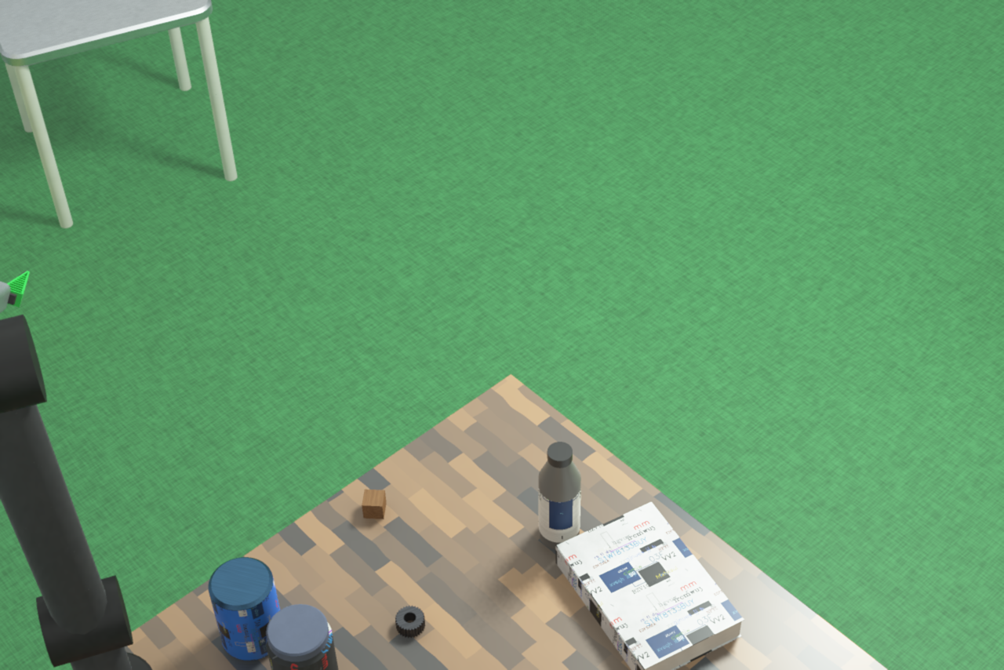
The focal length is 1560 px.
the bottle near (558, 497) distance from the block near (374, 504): 0.25 m.
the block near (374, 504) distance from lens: 1.95 m.
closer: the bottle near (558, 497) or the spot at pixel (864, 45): The bottle near (558, 497).
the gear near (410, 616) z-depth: 1.85 m.
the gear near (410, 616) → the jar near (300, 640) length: 0.18 m.
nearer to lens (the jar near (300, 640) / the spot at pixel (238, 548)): The jar near (300, 640).
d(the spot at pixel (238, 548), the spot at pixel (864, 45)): 2.06 m.
